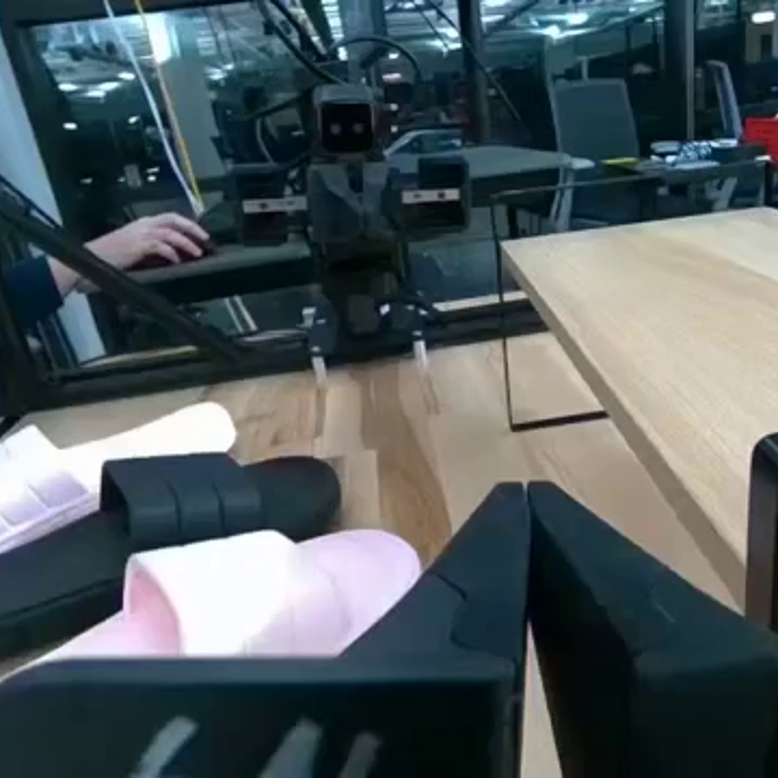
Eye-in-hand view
teleop check: sideways distance from claw to the strap seen at (184, 498), in inches? No need to be exact. Answer in JSON. Use signs: + is right. -> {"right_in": -7}
left or right of the jaws: the black rubber slide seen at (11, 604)
Answer in JSON. -> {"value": "left"}
Is the gripper going to be short of the black rubber slide even after moving 10 in in the direction it points? Answer in JSON. -> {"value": false}
After going 24 in forward, am I still short of the strap seen at (184, 498)? Answer in JSON. -> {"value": false}
Tell me the up/down offset of the black rubber slide relative to the end effector's line of sight in the wrist image. (Unit: inches) No need to be exact. Answer in JSON. Count down as positive. -> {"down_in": 7}
